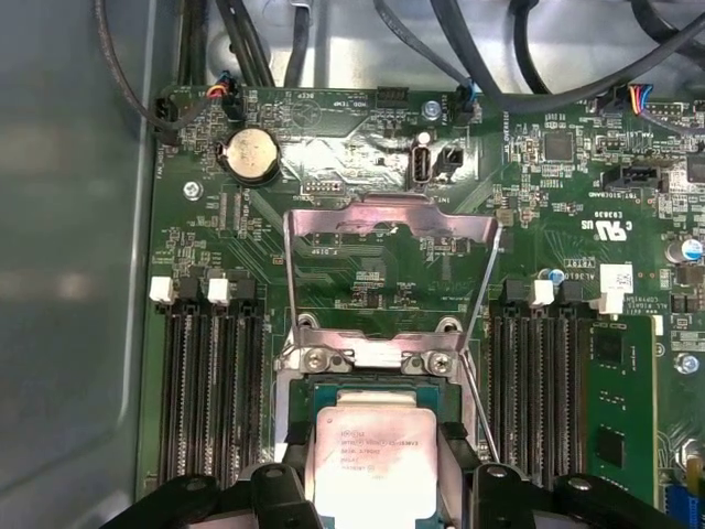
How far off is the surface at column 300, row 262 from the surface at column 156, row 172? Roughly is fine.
Just about 3 inches.

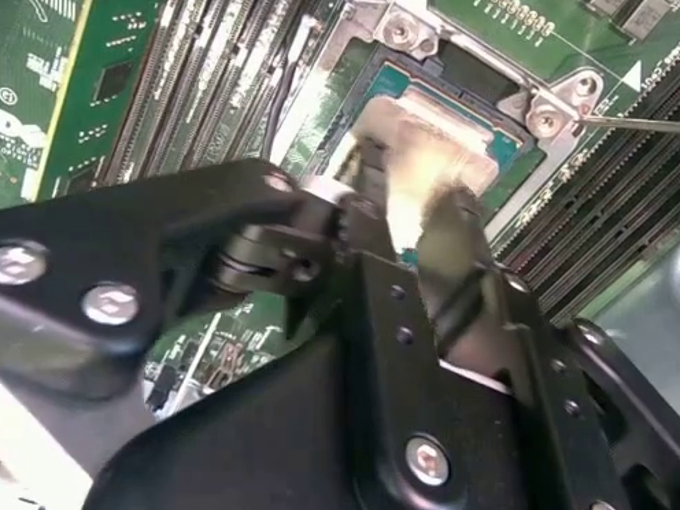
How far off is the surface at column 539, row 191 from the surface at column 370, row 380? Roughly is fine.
Just about 4 inches.

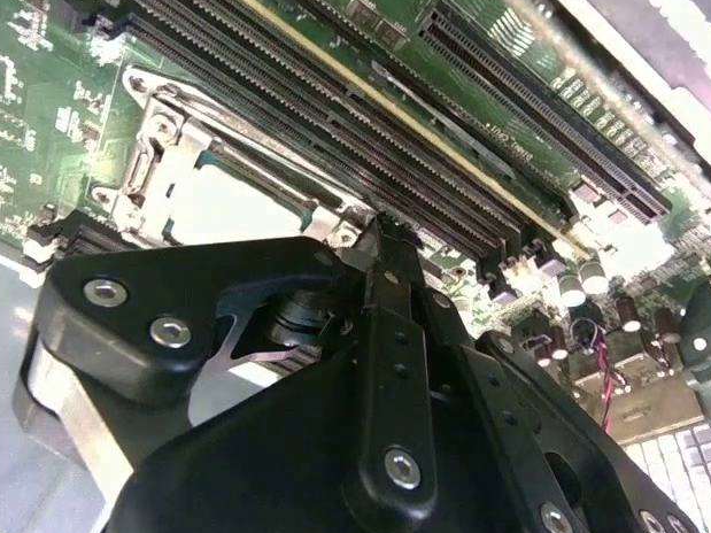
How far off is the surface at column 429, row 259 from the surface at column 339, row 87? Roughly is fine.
Just about 3 inches.

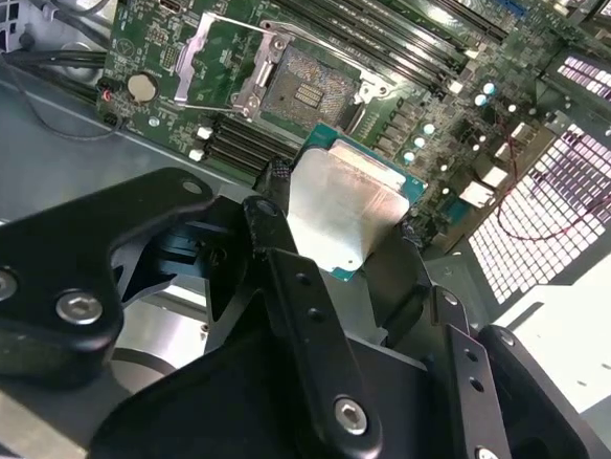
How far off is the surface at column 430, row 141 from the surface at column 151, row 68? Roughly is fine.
Just about 9 inches.

